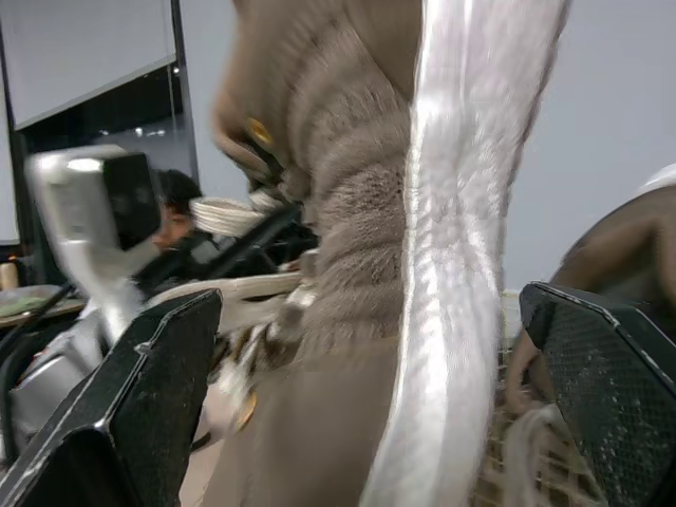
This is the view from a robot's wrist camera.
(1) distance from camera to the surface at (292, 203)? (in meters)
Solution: I'd estimate 0.15 meters.
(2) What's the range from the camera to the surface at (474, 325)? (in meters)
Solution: About 0.09 meters.
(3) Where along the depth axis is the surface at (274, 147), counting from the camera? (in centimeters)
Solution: Close to 13 centimeters.
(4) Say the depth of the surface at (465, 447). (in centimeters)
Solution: 8 centimeters from the camera.
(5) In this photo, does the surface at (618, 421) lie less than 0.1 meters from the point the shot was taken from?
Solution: Yes.
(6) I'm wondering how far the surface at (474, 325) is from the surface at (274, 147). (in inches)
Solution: Roughly 3 inches.
